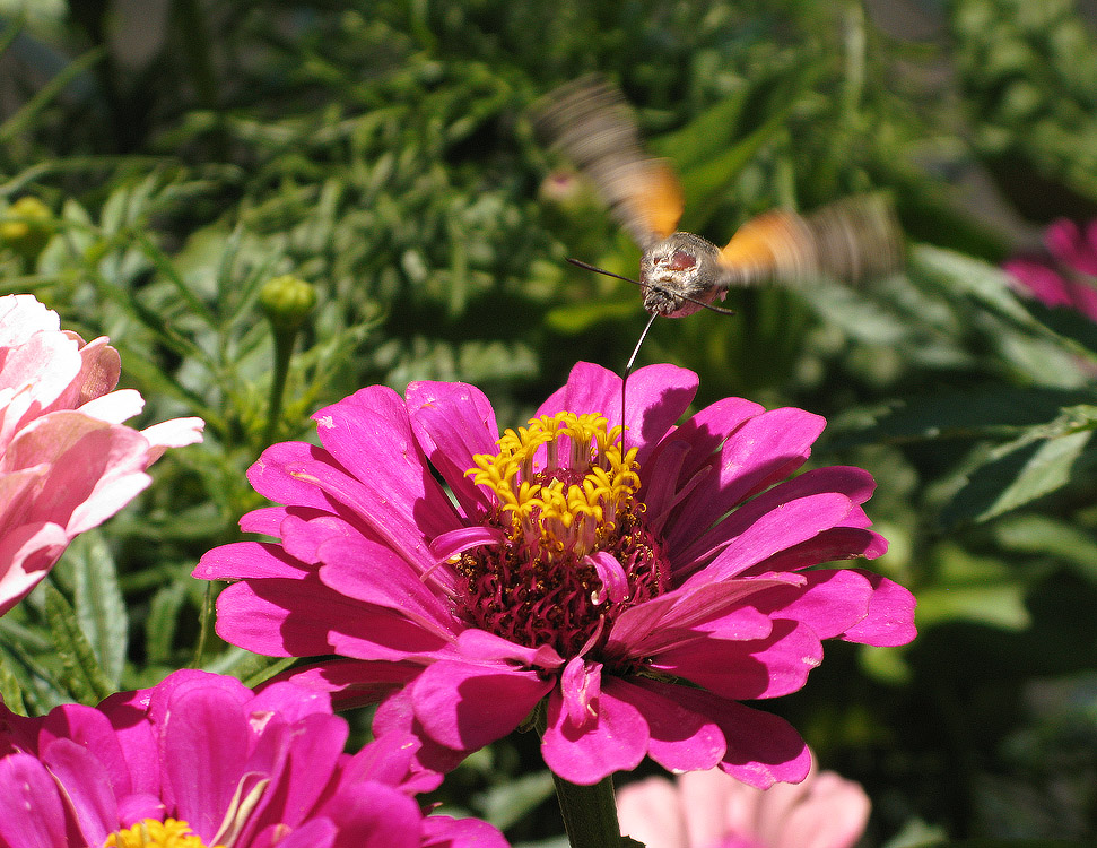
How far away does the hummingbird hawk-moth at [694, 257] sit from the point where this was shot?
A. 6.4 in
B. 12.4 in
A

